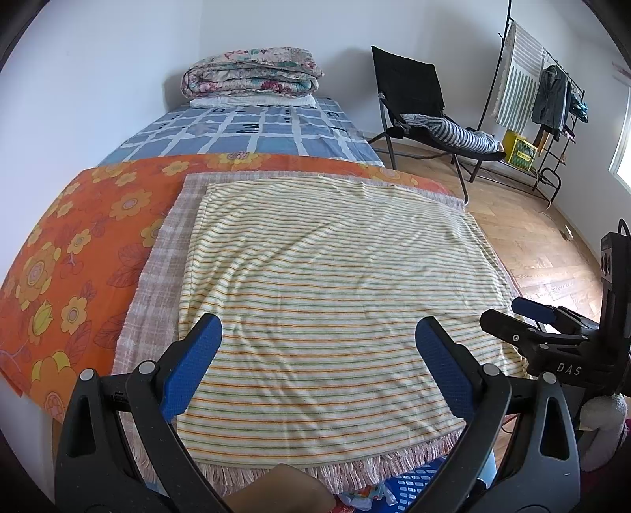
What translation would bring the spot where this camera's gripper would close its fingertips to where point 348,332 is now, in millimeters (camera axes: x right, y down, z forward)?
(37, 60, 133)

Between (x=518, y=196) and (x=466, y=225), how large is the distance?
196.6cm

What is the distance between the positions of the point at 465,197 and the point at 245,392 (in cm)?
144.9

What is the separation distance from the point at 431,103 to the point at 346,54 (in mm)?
688

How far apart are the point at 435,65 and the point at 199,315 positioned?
6.929 feet

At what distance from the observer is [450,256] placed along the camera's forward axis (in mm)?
390

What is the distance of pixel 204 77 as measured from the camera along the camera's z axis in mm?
904

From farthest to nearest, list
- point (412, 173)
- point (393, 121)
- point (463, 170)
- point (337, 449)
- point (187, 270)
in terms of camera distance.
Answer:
point (463, 170) → point (412, 173) → point (393, 121) → point (187, 270) → point (337, 449)

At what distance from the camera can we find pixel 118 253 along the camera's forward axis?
29.6 centimetres

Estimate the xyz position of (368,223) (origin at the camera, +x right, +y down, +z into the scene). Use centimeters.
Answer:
(8.9, -4.3, 40.8)

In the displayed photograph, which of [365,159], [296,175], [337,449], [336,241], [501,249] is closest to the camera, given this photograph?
[337,449]

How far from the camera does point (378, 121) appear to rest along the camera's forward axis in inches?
65.83

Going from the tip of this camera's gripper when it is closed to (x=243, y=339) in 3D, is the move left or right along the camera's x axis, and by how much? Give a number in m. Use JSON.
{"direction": "left", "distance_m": 0.077}

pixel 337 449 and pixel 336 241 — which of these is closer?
pixel 337 449

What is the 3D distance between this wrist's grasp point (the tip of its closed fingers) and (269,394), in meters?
0.136

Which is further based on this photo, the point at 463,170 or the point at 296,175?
the point at 463,170

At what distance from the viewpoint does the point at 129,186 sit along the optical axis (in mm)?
429

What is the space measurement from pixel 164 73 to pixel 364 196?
1252mm

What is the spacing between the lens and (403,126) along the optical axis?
37.73 inches

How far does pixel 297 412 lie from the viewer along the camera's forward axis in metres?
0.195

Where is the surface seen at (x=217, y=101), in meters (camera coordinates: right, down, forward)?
(-0.505, -0.754, 1.007)

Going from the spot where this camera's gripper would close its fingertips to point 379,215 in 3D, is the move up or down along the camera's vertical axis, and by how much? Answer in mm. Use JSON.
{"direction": "up", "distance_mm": 96}

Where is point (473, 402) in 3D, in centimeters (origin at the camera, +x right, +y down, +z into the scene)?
(5.1, 5.0, 5.5)

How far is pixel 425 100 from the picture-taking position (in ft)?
4.226

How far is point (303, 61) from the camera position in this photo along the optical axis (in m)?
0.918

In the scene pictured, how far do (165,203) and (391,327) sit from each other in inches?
17.10
